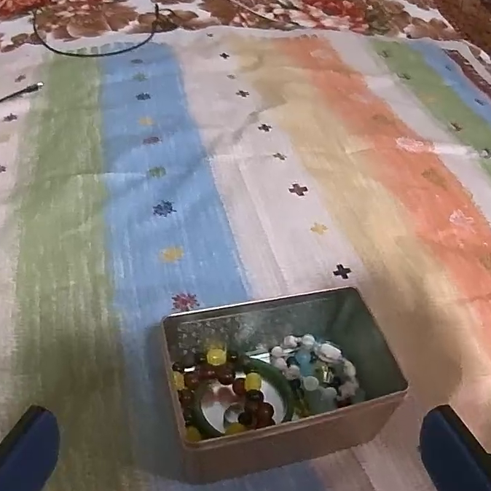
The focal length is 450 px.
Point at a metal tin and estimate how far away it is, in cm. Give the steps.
Pixel: (338, 315)
Edges: (266, 300), (302, 459)
Size in the image = sqrt((302 - 266)^2 + (459 - 300)^2) = 163 px
Real size: about 10.9 cm
Distance from the camera = focal length * real size / size in the image = 450 * 10.9 / 163 = 30.1 cm
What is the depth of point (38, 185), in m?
0.436
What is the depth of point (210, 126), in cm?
52.9
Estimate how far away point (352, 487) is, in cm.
27.0
